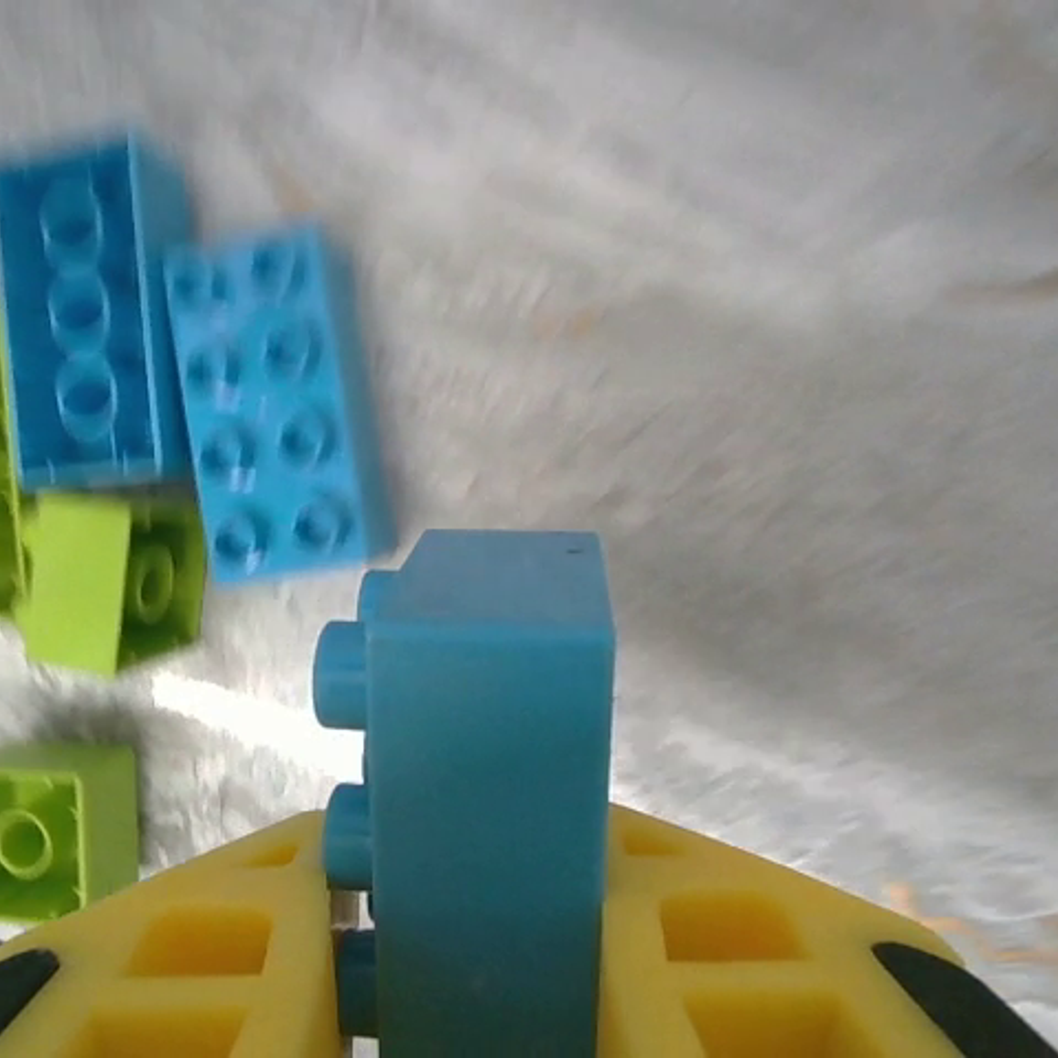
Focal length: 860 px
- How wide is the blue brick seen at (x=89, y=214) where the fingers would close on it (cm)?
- 3.2 centimeters
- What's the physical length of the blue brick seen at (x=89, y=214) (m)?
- 0.064 meters
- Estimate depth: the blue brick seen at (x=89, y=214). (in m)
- 0.163 meters
